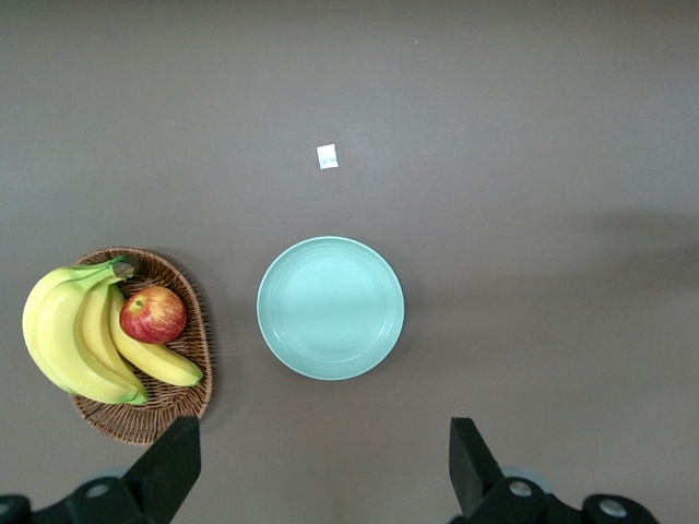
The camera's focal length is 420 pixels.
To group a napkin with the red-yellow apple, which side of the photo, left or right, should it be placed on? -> left
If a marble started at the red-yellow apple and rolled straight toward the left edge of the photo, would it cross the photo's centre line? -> no
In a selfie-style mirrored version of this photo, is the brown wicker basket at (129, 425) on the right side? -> yes
